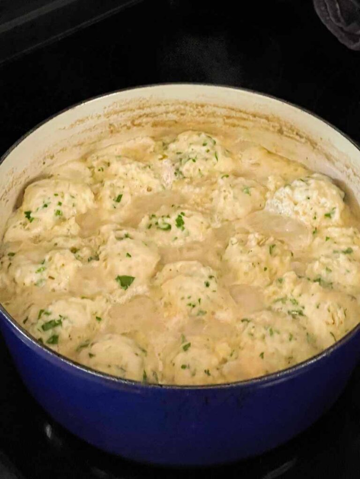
Physically, the round dumpling at (x=49, y=210) is about 6.3 cm in length.
The z-distance from the camera to the round dumpling at (x=49, y=210) is 56.8 cm.
